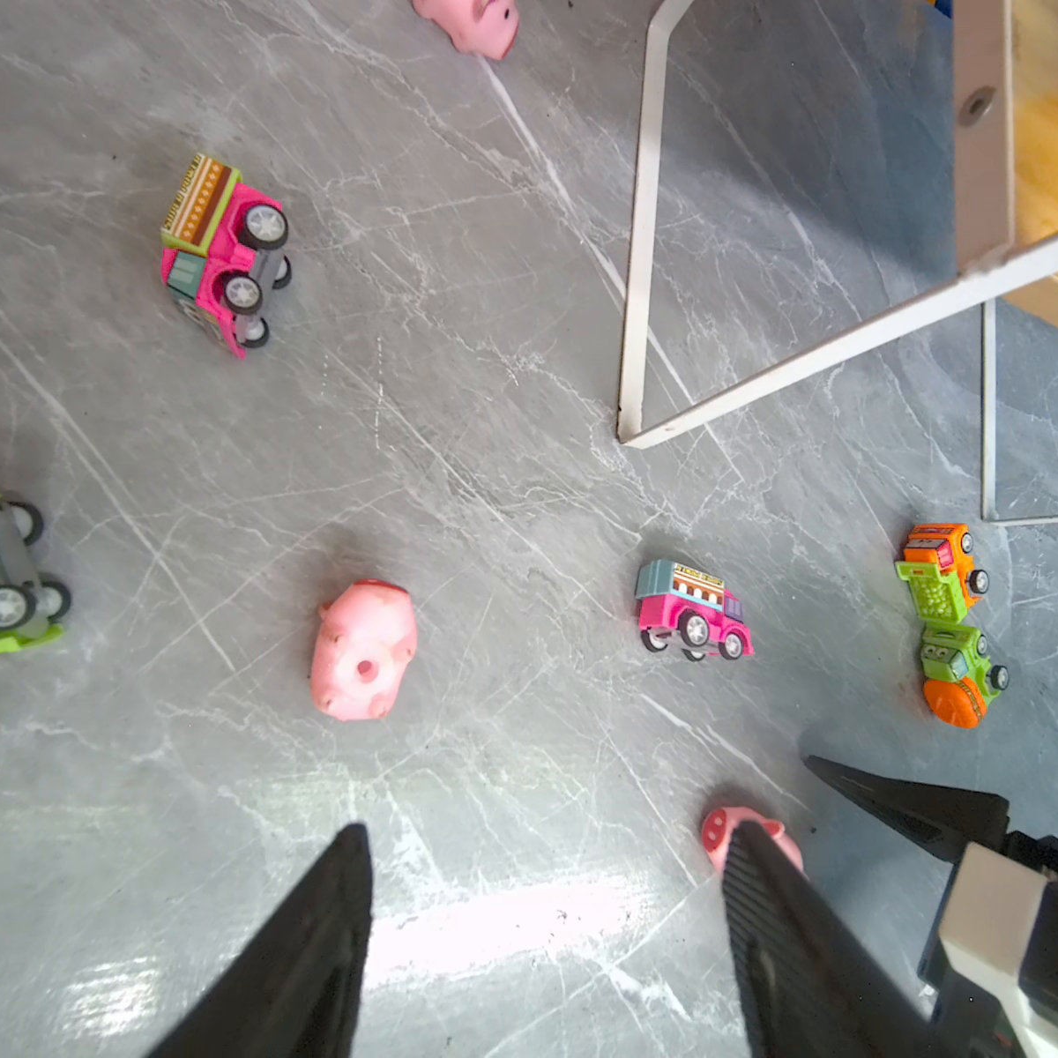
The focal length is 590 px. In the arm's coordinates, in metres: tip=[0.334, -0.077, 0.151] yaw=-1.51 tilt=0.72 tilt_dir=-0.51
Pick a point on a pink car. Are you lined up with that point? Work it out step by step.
Pink car: pixel (689, 607)
Going straight down, the gripper lands at: (386, 710)
Offset right in the picture ≈ 0.118 m
Offset up in the picture ≈ 0.034 m
Picture right, in the arm's axes = (cos(yaw), sin(yaw)) = (cos(-1.51), sin(-1.51)) = (0.061, -0.998)
Picture up, in the arm's axes = (-sin(yaw), cos(yaw)) = (0.998, 0.061)
Move = offset right × picture right + offset up × picture up = 0.118 × (0.061, -0.998) + 0.034 × (0.998, 0.061) = (0.041, -0.116) m
New position = tip + move = (0.334, -0.077) + (0.041, -0.116) = (0.375, -0.193) m
Distance to move = √(0.041² + (-0.116)²) = 0.123 m
Lined up (within 0.02 m)? 0.123 ≥ 0.02, so no
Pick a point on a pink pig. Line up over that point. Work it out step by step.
Pink pig: pixel (366, 641)
Going straight down, the gripper lands at: (386, 710)
Offset right in the picture ≈ -0.011 m
Offset up in the picture ≈ 0.026 m
Picture right, in the arm's axes = (cos(yaw), sin(yaw)) = (cos(-1.51), sin(-1.51)) = (0.061, -0.998)
Picture up, in the arm's axes = (-sin(yaw), cos(yaw)) = (0.998, 0.061)
Move = offset right × picture right + offset up × picture up = -0.011 × (0.061, -0.998) + 0.026 × (0.998, 0.061) = (0.025, 0.013) m
New position = tip + move = (0.334, -0.077) + (0.025, 0.013) = (0.359, -0.064) m
Distance to move = √(0.025² + 0.013²) = 0.028 m
Lined up before moving (within 0.02 m)? 0.028 ≥ 0.02, so no
